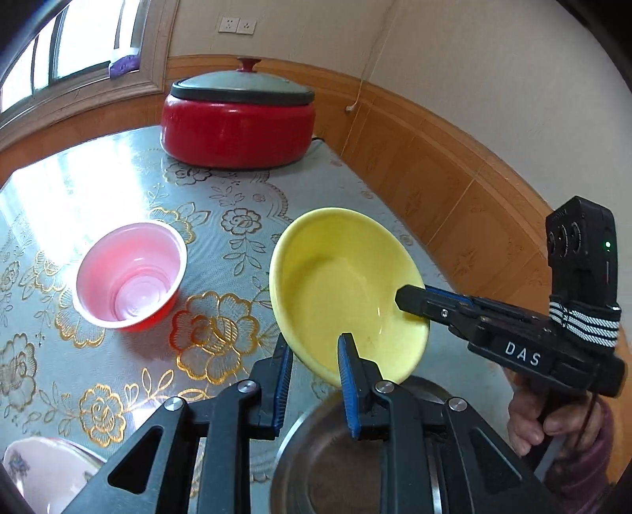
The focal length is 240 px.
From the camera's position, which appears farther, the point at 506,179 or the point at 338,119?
the point at 338,119

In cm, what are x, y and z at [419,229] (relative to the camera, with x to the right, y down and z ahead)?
(53.9, -23.3, 113.8)

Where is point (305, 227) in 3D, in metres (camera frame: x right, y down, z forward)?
(-0.005, -0.030, 0.149)

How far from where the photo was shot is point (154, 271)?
21.1 centimetres

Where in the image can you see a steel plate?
(300, 467)

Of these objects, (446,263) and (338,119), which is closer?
(446,263)

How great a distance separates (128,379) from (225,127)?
1.193 feet

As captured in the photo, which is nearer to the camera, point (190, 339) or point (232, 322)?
point (190, 339)

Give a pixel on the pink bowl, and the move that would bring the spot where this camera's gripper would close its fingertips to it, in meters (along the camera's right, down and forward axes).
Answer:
(130, 275), offset (-0.189, -0.035, 0.068)

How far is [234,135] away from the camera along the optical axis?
32.6cm

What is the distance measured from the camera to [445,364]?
25.1 centimetres

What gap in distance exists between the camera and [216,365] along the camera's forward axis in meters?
0.189

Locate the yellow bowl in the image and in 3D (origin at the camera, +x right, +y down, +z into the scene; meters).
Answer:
(348,293), at (0.025, 0.013, 0.175)

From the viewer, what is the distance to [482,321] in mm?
100

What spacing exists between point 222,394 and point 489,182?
1088 millimetres

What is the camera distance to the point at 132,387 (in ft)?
0.490

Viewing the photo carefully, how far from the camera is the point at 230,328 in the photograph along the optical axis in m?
0.215

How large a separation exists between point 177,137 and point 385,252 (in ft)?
1.267

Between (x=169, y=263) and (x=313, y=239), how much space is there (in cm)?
14.2

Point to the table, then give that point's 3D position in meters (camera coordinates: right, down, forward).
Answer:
[119, 190], at (-0.320, -0.140, 0.283)

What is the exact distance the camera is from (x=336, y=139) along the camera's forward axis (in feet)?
4.639
